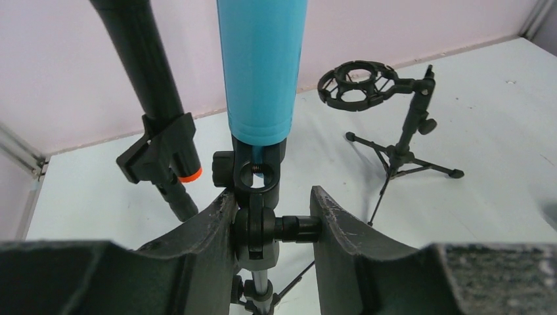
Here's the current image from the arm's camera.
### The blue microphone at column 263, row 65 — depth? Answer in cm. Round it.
10 cm

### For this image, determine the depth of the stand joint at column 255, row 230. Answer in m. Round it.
0.12 m

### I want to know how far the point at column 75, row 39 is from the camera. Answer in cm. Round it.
44 cm

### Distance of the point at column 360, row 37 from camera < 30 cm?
Nope

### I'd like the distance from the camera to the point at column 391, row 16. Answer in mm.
577 mm

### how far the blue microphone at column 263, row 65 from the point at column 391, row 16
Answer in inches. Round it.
23 in

